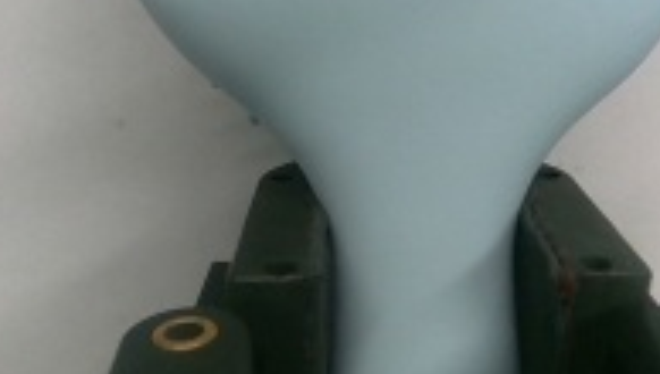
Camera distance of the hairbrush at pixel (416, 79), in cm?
8.3

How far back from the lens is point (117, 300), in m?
0.127

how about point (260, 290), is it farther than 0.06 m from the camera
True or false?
True.

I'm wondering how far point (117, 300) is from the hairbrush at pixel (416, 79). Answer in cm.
7.1

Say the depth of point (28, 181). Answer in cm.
13.3

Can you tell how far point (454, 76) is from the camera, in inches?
3.3

